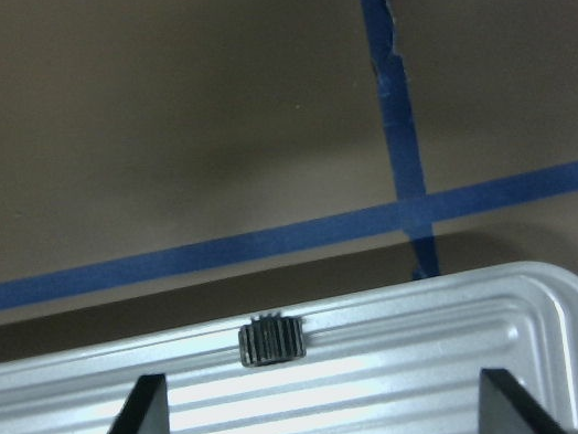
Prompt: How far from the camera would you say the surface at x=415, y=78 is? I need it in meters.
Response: 0.169 m.

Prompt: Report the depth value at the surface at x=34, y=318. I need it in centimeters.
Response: 19.0 cm.

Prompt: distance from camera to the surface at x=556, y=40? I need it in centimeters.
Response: 16.5 cm.

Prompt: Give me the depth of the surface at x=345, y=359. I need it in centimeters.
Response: 18.6 cm.

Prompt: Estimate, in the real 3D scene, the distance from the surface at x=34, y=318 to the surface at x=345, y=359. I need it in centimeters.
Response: 11.5 cm.

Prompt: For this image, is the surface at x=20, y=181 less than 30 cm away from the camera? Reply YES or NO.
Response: YES.

